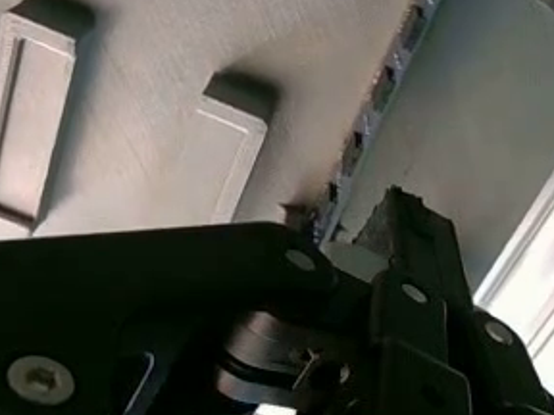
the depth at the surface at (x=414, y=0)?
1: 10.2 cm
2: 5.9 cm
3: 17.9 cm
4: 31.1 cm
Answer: 3: 17.9 cm
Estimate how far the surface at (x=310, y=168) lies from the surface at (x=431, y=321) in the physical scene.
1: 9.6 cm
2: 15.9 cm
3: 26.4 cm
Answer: 1: 9.6 cm
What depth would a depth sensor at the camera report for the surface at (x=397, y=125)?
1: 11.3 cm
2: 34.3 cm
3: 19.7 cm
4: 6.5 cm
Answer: 3: 19.7 cm
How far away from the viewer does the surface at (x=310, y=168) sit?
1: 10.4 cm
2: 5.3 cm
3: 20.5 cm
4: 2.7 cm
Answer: 3: 20.5 cm
